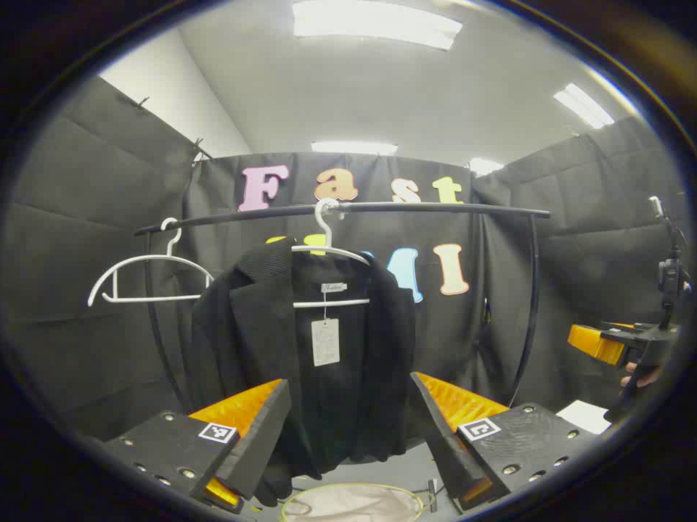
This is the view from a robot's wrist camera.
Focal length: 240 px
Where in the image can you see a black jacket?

306,355

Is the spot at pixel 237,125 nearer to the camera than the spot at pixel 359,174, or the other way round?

That would be the spot at pixel 359,174.

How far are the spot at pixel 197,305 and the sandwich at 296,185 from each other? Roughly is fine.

I can't see the sandwich here.

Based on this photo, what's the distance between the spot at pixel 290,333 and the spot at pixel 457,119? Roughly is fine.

About 3.04 meters.

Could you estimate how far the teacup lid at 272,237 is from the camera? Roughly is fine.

This photo doesn't show any teacup lid.

